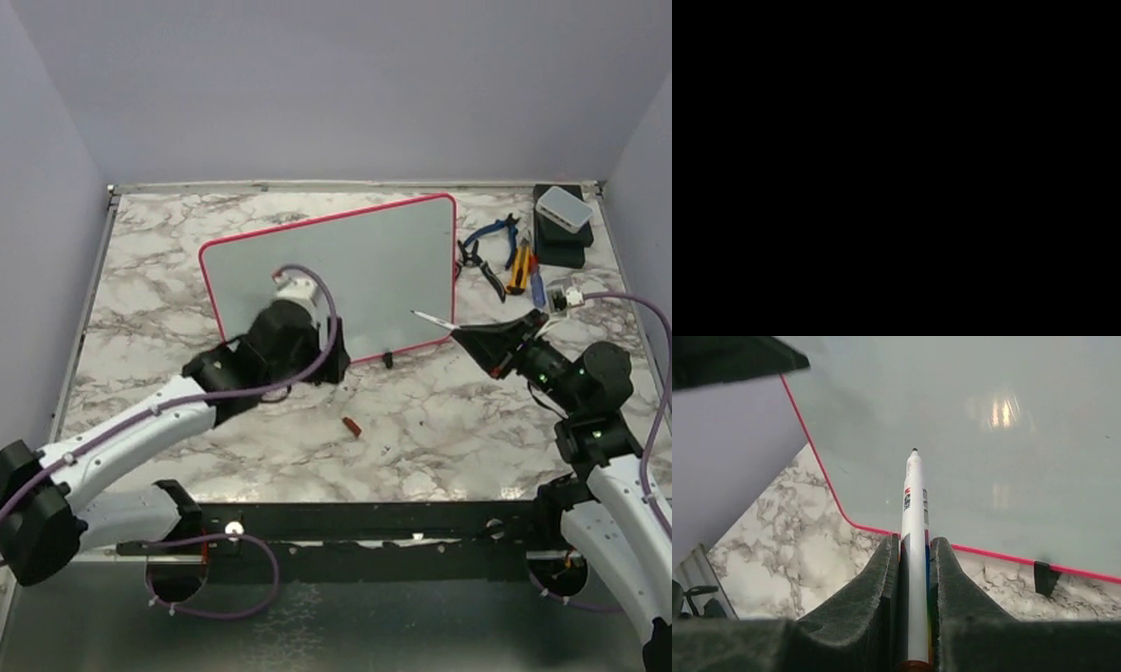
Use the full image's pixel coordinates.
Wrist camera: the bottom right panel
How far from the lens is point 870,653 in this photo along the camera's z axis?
0.066m

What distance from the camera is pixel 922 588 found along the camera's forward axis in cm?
11.4

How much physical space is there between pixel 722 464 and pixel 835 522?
318 mm

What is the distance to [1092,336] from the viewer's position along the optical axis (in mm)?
250

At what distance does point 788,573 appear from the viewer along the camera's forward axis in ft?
1.999

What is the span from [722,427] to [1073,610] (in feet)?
2.236

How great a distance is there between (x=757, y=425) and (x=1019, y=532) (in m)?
0.607

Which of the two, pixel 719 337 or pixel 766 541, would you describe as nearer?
pixel 719 337

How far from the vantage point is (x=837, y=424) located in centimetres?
44.5

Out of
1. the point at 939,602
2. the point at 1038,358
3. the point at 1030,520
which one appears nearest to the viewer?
the point at 939,602

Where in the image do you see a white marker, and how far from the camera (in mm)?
[915,505], 160 mm

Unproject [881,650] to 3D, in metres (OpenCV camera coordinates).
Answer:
(-0.003, 0.027, 0.077)

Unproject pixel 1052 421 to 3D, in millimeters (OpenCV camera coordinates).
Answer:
(117, -62, 300)

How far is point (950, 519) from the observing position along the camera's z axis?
1.350 ft

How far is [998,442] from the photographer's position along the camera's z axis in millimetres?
336

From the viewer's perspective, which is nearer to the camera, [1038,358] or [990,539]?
[1038,358]

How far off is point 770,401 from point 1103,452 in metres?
0.672

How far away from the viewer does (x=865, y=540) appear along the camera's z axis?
0.550 meters
